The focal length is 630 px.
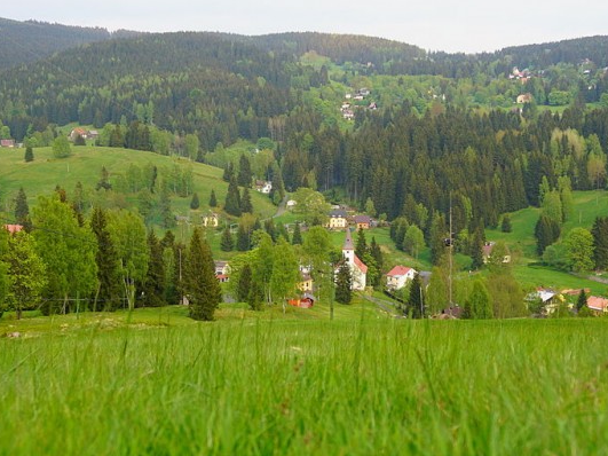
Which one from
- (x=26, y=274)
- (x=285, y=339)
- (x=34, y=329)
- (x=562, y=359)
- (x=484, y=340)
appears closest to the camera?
(x=562, y=359)

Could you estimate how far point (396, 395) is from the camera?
239 cm

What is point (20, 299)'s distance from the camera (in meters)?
48.1

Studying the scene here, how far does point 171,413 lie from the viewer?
2.04 metres

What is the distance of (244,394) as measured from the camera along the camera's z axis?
92.8 inches

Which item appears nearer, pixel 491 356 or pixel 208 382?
pixel 208 382

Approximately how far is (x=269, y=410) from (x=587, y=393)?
1.09 meters

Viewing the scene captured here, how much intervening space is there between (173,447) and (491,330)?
4543 mm

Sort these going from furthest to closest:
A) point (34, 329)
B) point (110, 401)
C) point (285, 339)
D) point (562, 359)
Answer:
point (34, 329) → point (285, 339) → point (562, 359) → point (110, 401)

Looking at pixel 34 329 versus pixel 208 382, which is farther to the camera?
pixel 34 329

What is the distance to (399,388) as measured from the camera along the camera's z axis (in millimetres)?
2493

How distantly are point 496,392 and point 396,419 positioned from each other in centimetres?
44

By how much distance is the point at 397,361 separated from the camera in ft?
10.1

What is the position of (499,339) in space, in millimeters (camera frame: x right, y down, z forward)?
(1251, 713, 4001)

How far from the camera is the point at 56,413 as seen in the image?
6.91ft

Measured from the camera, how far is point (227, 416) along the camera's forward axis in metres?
1.80

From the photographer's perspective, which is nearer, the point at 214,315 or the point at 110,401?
the point at 110,401

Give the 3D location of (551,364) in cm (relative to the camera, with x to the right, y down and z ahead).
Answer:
(115, 64, 290)

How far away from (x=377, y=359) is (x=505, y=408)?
1.15m

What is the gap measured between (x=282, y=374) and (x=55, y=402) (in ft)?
3.41

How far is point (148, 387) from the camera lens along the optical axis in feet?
8.22

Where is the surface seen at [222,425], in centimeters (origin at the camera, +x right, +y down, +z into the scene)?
(-23, 56, 180)

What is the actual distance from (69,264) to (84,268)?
1.39 meters
